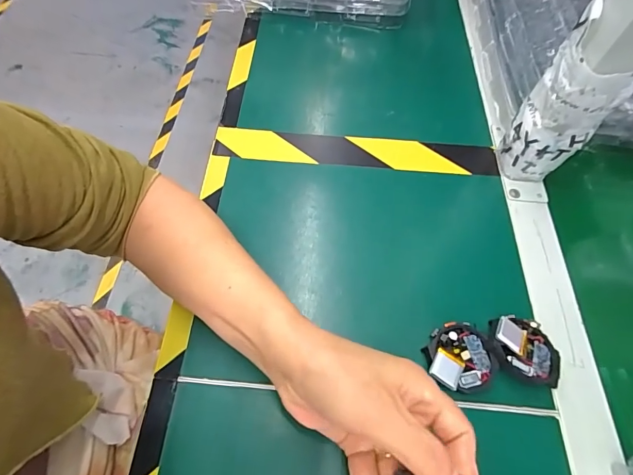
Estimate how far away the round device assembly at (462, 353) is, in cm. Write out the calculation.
Endpoints: (425, 357), (493, 358)
Actual size ≈ 5.3 cm
Size in the image = sqrt((493 - 425)^2 + (358 - 357)^2) = 68 px
Focal length ≈ 390 px
Depth = focal length * actual size / size in the image = 390 * 5.3 / 68 = 30.4 cm
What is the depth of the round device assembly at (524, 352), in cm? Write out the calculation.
Endpoints: (524, 319), (524, 383)
Actual size ≈ 4.9 cm
Size in the image = 383 - 319 = 64 px
Depth = focal length * actual size / size in the image = 390 * 4.9 / 64 = 29.9 cm
